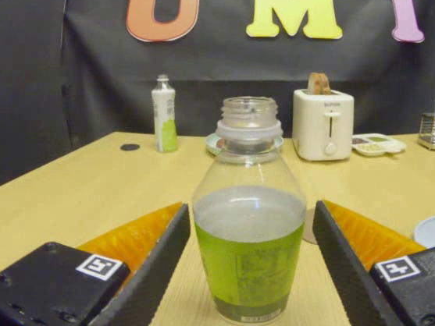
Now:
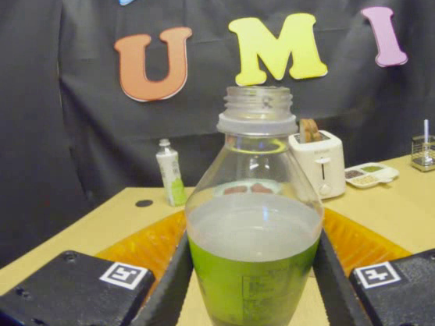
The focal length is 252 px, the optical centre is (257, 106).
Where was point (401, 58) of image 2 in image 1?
[418, 36]
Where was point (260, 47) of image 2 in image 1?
[276, 2]
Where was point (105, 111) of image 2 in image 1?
[105, 52]
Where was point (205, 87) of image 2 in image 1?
[214, 33]
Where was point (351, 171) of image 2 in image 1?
[356, 139]
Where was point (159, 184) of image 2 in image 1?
[150, 127]
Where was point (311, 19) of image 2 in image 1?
out of view
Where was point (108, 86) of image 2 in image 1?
[114, 24]
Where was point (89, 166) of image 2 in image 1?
[79, 105]
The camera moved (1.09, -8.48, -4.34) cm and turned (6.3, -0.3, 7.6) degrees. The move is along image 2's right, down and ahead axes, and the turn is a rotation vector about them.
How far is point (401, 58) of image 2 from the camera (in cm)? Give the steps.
In image 1: (418, 36)
Lens distortion: too large to triangulate
Estimated depth ≈ 89.9 cm
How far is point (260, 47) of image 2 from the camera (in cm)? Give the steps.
In image 1: (276, 2)
Lens distortion: too large to triangulate
Estimated depth ≈ 87.9 cm
